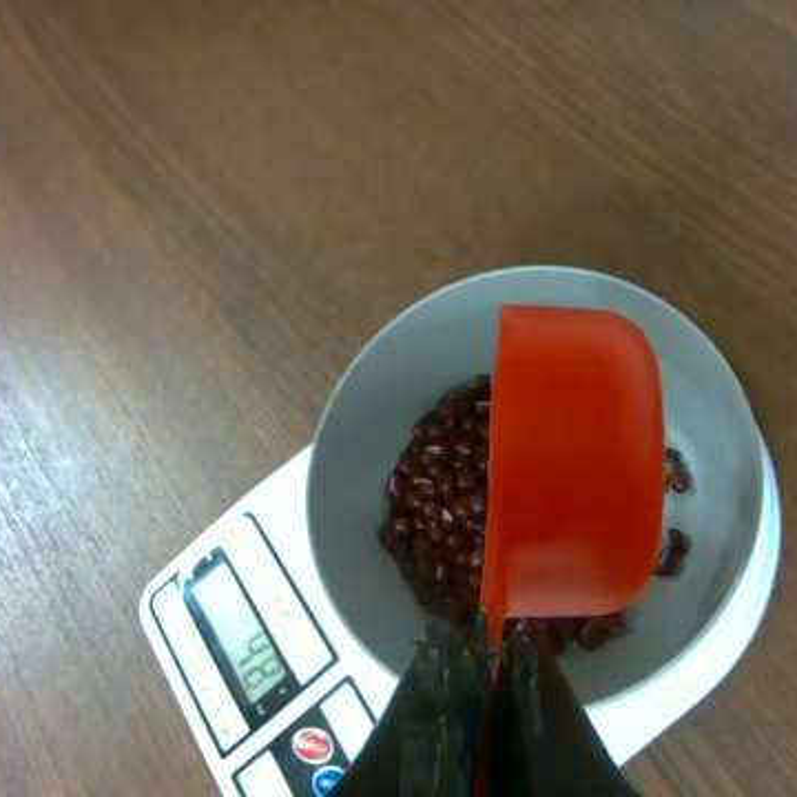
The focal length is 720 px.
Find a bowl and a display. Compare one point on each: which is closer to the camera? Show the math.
Bowl: at (437, 346), depth ≈ 22.0 cm
Display: at (244, 640), depth ≈ 25.7 cm
Depths: 22.0 < 25.7
Answer: bowl
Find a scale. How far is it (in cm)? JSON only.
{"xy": [277, 685], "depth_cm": 24.9}
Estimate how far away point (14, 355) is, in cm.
35.4
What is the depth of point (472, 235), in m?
0.320
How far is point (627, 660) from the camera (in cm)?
19.0
